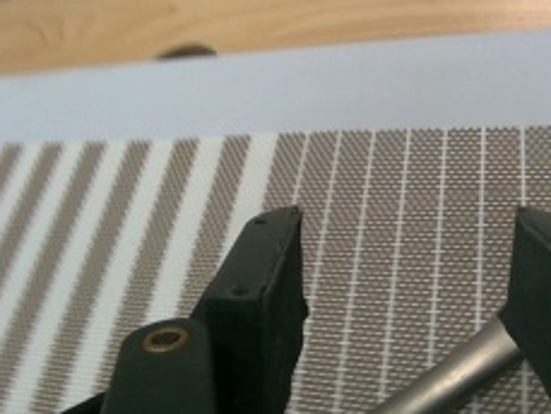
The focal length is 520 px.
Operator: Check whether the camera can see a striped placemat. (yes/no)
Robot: yes
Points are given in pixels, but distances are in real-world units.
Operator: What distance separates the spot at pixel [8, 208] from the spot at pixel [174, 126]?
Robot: ~3.1 inches
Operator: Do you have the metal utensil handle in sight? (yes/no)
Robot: yes
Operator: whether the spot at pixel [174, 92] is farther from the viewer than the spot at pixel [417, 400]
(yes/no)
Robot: yes
